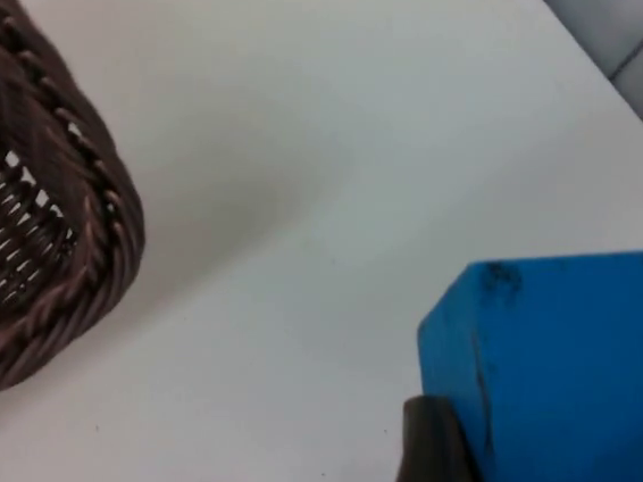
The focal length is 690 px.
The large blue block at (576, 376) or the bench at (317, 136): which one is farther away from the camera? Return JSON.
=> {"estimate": "bench"}
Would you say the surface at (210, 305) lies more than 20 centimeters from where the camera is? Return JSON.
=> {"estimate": true}
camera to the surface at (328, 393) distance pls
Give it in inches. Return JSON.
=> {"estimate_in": 16.1}
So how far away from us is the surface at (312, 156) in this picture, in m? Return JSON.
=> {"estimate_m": 0.445}
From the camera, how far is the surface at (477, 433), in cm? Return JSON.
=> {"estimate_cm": 9.4}
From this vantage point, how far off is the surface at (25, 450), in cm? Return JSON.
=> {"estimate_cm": 39.6}
